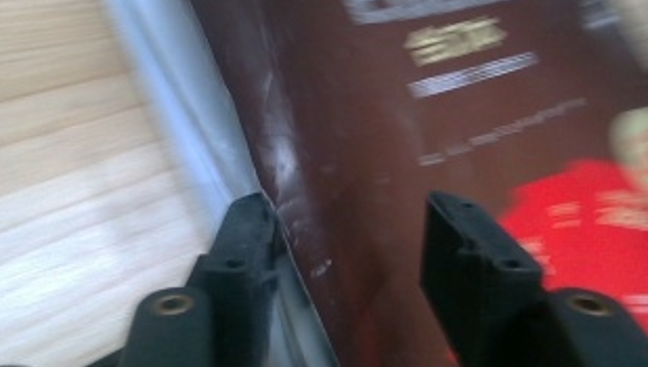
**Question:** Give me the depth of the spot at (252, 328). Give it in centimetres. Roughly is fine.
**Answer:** The spot at (252, 328) sits 7 cm from the camera.

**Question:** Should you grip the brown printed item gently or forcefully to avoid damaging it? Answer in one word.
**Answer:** Gently

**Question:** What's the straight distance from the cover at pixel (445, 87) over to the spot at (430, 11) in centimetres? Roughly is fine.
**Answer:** The Euclidean distance from the cover at pixel (445, 87) to the spot at (430, 11) measures 3 cm.

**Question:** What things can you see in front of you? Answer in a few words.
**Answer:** Brown printed package, pale wooden surface, black gripper fingers

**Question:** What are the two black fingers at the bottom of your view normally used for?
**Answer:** They are normally used for gripping and holding objects.

